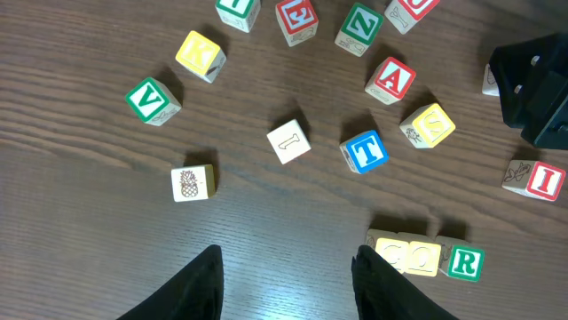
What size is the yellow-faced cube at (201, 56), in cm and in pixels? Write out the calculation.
Real span ≈ 3.8 cm
Edges: (182, 44), (220, 68)
Apparent span = √((220 - 182)² + (68 - 44)²) = 45 px
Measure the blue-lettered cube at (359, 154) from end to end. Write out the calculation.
Real span ≈ 3.3 cm
Edges: (347, 161), (381, 144)
Apparent span = √((381 - 347)² + (161 - 144)²) = 38 px
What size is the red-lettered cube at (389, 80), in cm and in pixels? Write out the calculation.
Real span ≈ 3.1 cm
Edges: (375, 72), (405, 91)
Apparent span = √((405 - 375)² + (91 - 72)²) = 36 px
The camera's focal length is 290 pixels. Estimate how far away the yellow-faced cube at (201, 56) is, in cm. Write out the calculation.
Depth = focal length × real span / apparent span = 290 × 3.8 / 45 = 24.5 cm
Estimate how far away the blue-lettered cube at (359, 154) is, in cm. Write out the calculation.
Depth = focal length × real span / apparent span = 290 × 3.3 / 38 = 25.2 cm
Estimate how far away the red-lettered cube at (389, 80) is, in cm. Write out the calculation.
Depth = focal length × real span / apparent span = 290 × 3.1 / 36 = 25.0 cm
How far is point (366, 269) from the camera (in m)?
0.080
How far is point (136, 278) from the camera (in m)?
0.288
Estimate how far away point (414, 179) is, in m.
0.288
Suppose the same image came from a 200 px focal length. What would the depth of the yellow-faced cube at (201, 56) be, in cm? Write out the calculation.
Depth = focal length × real span / apparent span = 200 × 3.8 / 45 = 16.9 cm
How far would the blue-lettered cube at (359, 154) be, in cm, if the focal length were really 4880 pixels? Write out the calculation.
Depth = focal length × real span / apparent span = 4880 × 3.3 / 38 = 423.8 cm
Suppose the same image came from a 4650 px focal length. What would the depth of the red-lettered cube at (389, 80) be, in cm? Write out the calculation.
Depth = focal length × real span / apparent span = 4650 × 3.1 / 36 = 400.4 cm
